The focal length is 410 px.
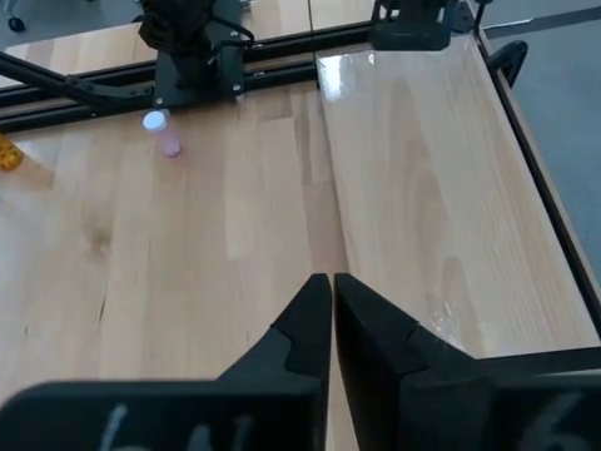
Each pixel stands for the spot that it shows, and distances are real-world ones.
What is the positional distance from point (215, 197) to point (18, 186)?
28.6 centimetres

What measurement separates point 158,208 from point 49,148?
0.696 ft

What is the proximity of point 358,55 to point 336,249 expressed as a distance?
0.824ft

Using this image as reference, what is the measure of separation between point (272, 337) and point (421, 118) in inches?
16.92

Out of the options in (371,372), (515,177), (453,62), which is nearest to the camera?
(371,372)

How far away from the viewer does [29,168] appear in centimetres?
55.6

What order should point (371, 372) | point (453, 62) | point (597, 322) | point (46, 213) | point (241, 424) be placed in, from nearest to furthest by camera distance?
point (241, 424) → point (371, 372) → point (597, 322) → point (453, 62) → point (46, 213)

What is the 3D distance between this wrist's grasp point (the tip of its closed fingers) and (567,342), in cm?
31.7

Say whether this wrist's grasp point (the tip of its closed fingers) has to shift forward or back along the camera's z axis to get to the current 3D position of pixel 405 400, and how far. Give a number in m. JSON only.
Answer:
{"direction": "back", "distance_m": 0.049}

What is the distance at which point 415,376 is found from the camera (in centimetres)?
5.8

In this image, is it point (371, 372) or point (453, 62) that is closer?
point (371, 372)

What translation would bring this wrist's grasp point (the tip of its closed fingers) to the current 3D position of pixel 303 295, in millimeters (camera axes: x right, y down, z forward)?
(-10, -3, -23)

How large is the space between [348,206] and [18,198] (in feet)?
1.456

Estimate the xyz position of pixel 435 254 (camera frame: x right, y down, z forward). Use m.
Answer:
(0.127, 0.028, 0.381)

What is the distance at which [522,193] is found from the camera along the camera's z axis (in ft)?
1.296

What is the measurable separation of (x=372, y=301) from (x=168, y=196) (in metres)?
0.460

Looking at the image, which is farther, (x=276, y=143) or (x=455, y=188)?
(x=276, y=143)

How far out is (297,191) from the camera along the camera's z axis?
19.07 inches

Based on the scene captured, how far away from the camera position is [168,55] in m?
0.579

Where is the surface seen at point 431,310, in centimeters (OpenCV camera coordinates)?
(11.6, 7.5, 36.0)

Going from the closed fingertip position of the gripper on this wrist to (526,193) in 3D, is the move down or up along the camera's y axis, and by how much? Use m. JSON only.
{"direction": "up", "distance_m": 0.049}

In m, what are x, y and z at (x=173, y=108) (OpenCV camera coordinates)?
(-0.174, -0.160, 0.549)

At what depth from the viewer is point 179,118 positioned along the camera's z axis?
21.99 inches

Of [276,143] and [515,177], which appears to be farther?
[276,143]

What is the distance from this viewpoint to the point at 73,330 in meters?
0.444

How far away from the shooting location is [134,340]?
431 millimetres

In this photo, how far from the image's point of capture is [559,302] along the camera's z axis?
0.347 m
